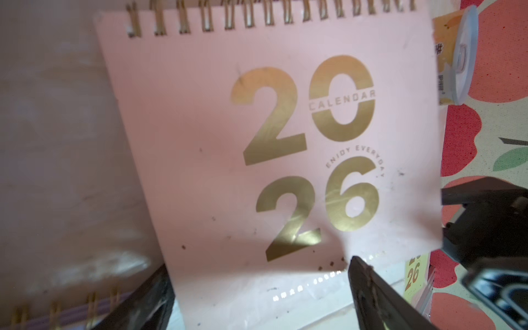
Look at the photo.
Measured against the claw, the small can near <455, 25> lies right.
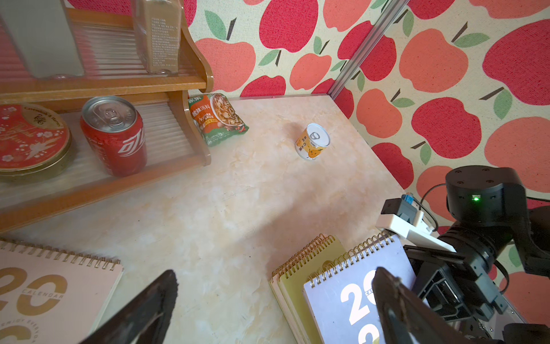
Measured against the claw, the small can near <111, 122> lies left.
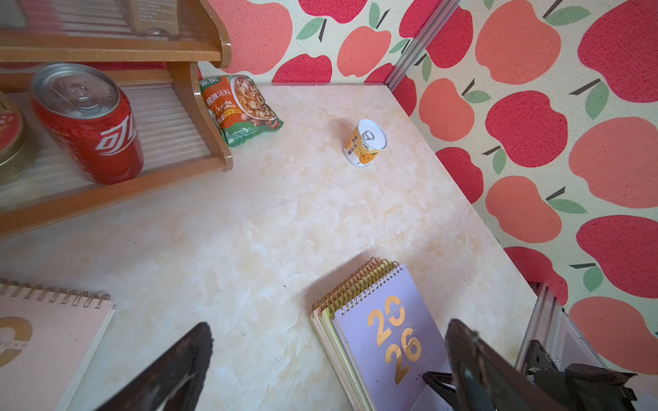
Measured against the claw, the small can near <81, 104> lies left.
